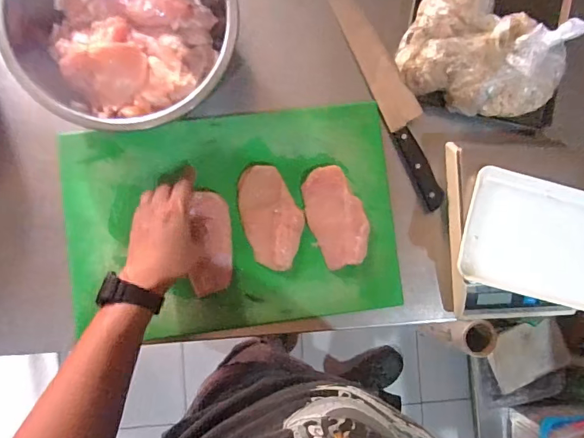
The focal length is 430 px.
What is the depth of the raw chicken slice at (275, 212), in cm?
61.1
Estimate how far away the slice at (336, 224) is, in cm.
61.3
